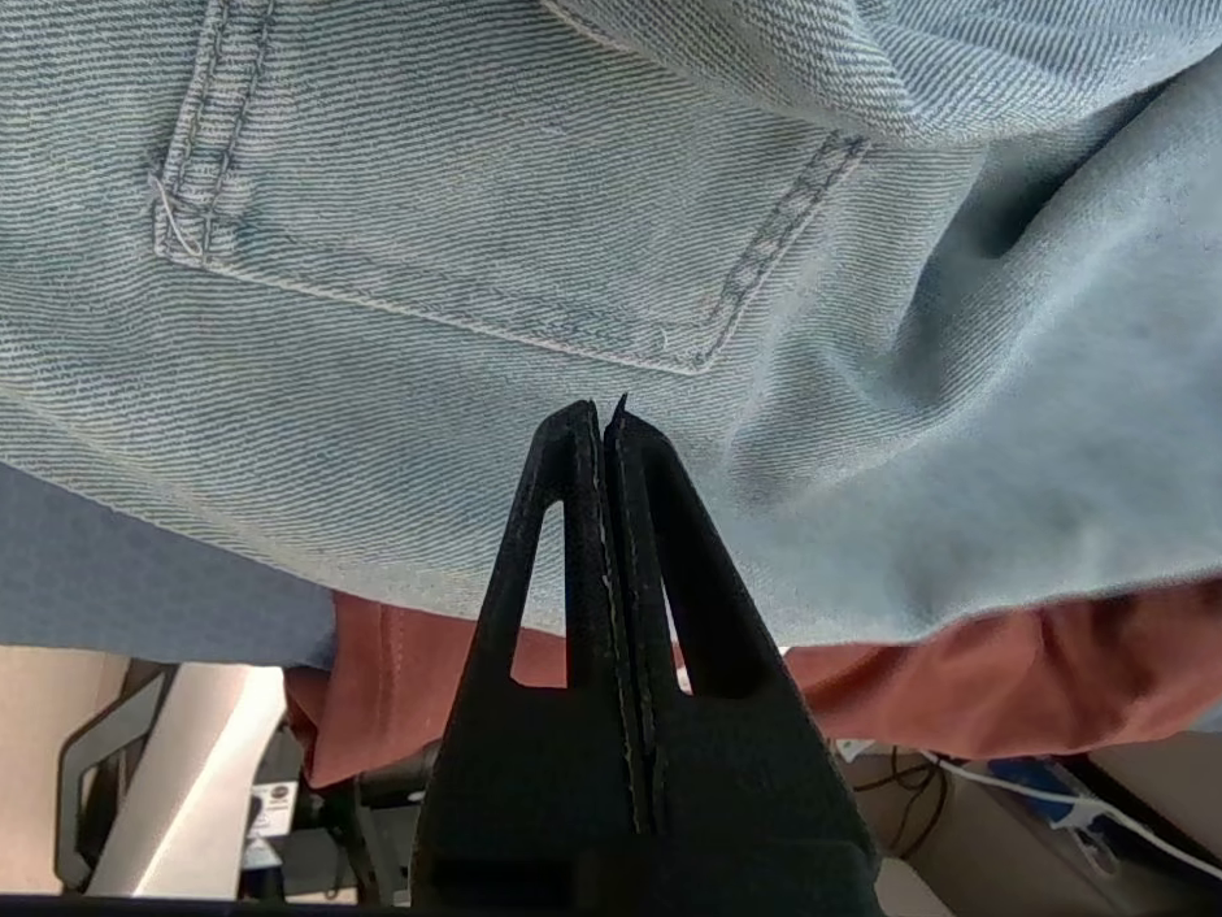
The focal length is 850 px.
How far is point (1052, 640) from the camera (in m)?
0.355
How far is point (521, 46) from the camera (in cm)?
13.4
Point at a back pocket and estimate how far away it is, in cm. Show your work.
Pixel: (440, 165)
Endpoints: (190, 87), (800, 226)
Size in pixels = sqrt((800 - 190)^2 + (226 - 87)^2) = 626 px
Actual size: about 11.1 cm
Depth = focal length * actual size / size in pixels = 850 * 11.1 / 626 = 15.1 cm
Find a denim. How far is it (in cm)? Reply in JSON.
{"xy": [227, 237], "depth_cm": 13.9}
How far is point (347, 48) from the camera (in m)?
0.127
